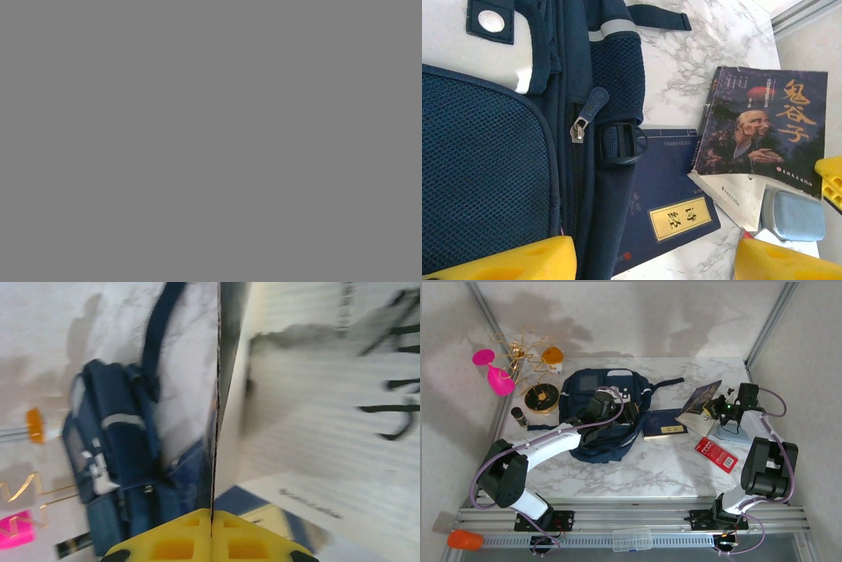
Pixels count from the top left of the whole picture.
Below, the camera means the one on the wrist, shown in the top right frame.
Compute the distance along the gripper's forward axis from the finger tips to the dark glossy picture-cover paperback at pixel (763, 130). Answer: 25.6cm.
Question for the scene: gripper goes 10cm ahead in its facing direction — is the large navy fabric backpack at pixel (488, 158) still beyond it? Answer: Nope.
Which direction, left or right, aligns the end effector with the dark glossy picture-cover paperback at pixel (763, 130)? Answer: Right.
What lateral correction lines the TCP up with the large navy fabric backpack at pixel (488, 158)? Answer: 9.1cm to the left.
